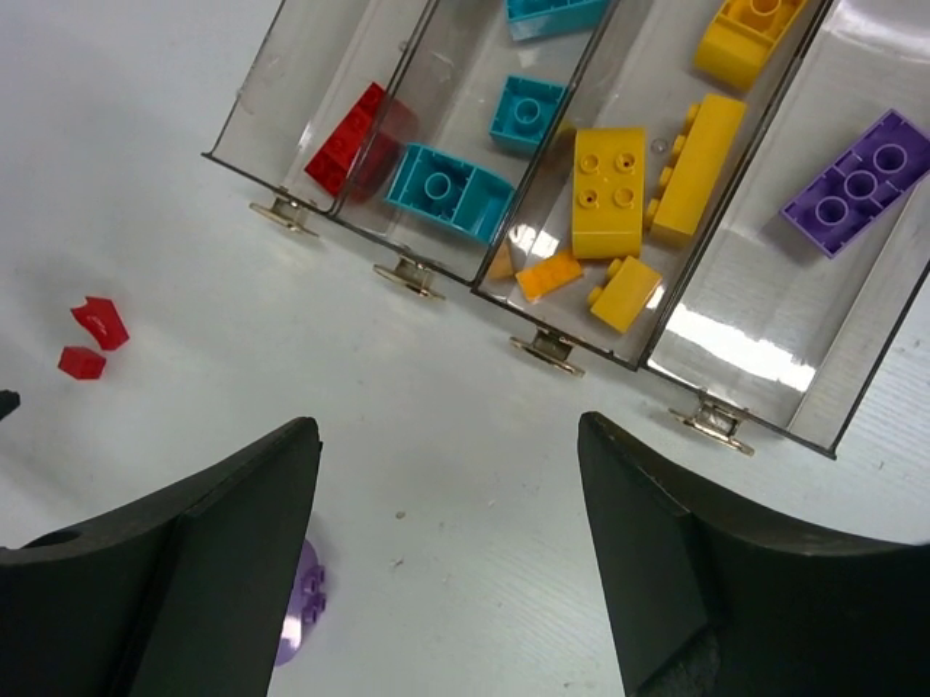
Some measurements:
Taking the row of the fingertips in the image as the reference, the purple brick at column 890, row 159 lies above it.
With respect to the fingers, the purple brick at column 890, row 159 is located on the right.
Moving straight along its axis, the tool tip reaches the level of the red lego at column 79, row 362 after 151 mm.
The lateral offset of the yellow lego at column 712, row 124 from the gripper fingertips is 116 mm to the right.
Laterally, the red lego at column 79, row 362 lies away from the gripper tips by 245 mm to the left.
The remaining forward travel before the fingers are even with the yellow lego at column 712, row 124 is 162 mm.
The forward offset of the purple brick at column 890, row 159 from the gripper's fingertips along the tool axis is 145 mm.
